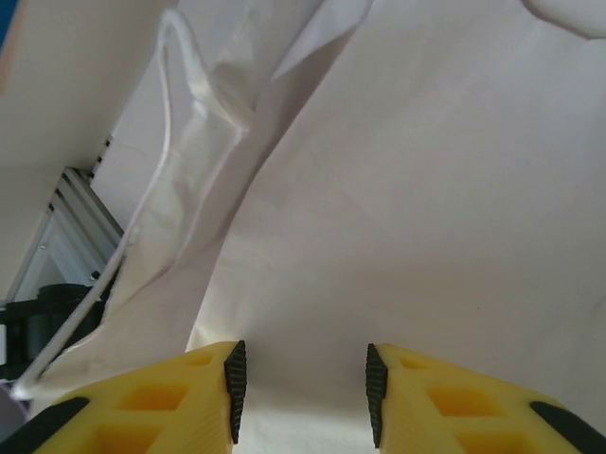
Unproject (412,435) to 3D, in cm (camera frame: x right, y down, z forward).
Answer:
(1.8, 3.4, 5.9)

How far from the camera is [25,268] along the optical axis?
629 mm

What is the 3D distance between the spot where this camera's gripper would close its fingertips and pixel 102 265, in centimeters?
51.0

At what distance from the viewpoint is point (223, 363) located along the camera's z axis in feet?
0.253

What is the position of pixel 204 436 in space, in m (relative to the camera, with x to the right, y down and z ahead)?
(-0.016, 0.034, 0.060)

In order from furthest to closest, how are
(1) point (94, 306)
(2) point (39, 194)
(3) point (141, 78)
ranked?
(2) point (39, 194) > (3) point (141, 78) > (1) point (94, 306)

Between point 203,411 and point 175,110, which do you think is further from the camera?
point 175,110

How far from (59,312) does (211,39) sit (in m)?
0.345

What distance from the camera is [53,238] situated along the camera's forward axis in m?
0.598

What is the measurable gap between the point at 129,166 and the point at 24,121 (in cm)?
16.6

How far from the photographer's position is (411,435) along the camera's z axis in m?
0.060

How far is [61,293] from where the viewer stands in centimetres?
35.9

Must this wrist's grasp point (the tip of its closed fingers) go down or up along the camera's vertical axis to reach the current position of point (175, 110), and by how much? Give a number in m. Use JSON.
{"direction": "up", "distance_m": 0.183}

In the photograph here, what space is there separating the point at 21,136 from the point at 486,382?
65.1 cm

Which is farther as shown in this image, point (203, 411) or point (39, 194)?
point (39, 194)

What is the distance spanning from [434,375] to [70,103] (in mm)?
638

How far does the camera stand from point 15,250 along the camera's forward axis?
0.620 metres

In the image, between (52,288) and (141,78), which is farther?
(141,78)

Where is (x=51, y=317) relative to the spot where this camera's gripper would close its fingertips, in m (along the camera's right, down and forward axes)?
(-0.231, 0.049, 0.245)

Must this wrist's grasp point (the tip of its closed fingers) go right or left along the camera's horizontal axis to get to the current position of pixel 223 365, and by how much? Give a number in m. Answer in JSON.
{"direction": "left", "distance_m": 0.017}

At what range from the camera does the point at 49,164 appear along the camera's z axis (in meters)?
0.578

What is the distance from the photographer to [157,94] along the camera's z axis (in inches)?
19.43

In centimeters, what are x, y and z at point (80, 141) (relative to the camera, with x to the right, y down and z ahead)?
(-35.4, -13.7, 59.0)

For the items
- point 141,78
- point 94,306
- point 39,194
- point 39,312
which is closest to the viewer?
point 39,312

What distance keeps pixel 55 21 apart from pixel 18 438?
23.21 inches

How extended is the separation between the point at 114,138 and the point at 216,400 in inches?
22.02

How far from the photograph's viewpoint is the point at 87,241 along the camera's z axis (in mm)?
544
